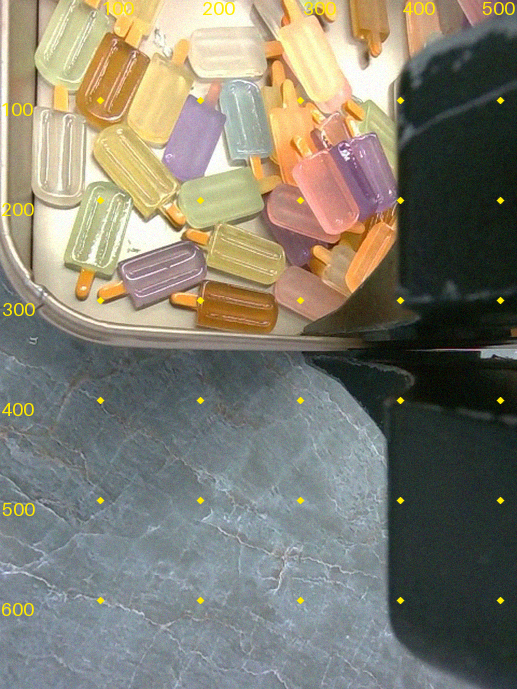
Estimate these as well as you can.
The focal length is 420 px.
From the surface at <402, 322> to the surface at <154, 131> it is 11 cm.
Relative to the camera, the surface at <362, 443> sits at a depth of 20 cm.
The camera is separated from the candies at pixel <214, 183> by 14 cm.
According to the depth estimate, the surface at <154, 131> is 14 cm from the camera.
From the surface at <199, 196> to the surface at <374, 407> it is 9 cm.
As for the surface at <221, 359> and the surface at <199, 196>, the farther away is the surface at <221, 359>.
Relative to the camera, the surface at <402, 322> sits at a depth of 7 cm.
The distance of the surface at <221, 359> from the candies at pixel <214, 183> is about 7 cm.
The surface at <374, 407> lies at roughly 9 cm from the camera.
